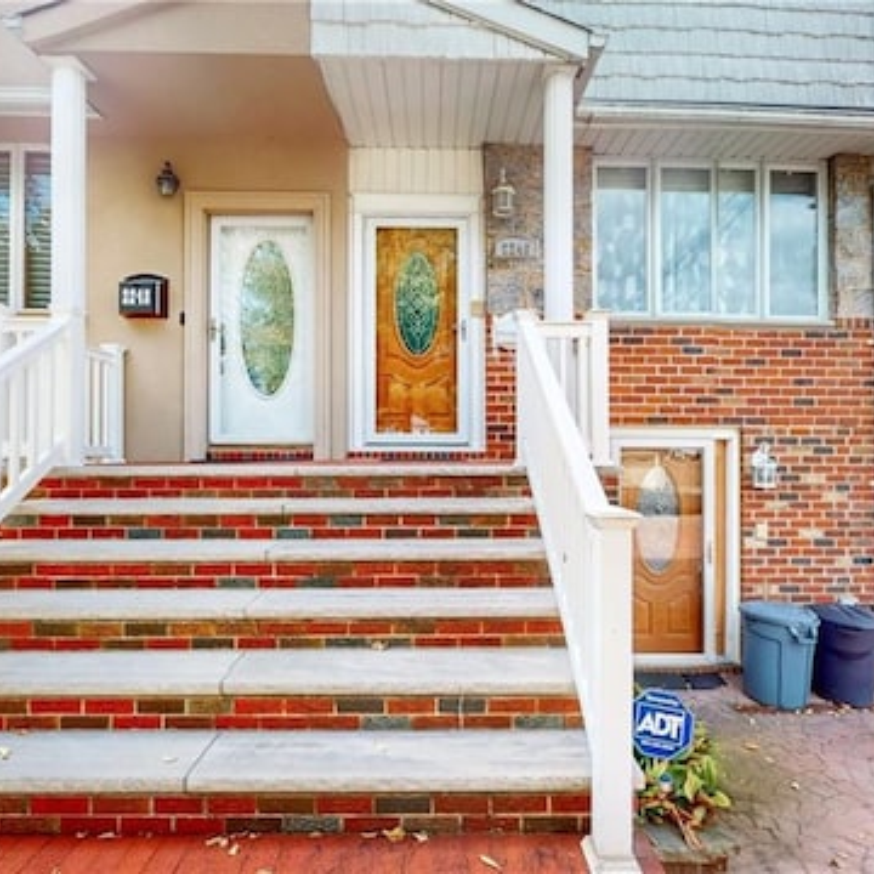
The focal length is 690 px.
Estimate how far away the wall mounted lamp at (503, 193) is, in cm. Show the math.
Endpoints: (503, 168), (503, 218)
Actual span ~ 38.5 cm
Span in pixels = 218 - 168 = 50 px
Depth = focal length * actual span / span in pixels = 690 * 38.5 / 50 = 531.3 cm
